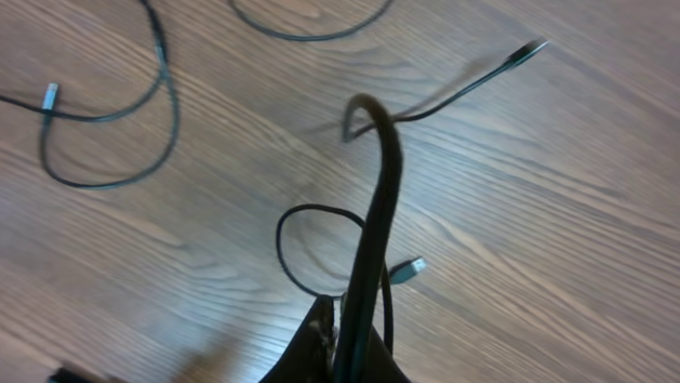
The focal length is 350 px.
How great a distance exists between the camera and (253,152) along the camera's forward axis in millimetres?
371

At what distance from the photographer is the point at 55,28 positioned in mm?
359

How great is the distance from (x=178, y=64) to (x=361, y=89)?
0.626 feet

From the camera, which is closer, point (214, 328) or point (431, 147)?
point (431, 147)

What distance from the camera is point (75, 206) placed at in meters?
0.38

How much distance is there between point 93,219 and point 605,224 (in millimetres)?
558

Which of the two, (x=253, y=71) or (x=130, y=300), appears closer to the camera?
(x=253, y=71)

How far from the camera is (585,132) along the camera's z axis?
0.36 metres

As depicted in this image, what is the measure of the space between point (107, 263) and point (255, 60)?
0.906ft

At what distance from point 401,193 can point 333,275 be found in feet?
0.38

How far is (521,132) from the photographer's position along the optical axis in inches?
14.41

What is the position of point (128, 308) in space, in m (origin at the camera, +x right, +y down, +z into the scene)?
(-0.239, 0.132, 0.394)

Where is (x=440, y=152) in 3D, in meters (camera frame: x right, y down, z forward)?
(0.106, -0.042, 0.369)

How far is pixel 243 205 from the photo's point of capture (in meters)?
0.38

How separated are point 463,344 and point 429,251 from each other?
11.6 centimetres

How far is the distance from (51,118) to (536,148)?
0.51m

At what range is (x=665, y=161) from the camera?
36.7 centimetres

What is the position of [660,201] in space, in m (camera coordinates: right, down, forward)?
(0.344, 0.011, 0.372)

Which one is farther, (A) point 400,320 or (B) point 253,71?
(A) point 400,320

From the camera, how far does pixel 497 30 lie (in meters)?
0.35

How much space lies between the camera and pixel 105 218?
1.252 feet
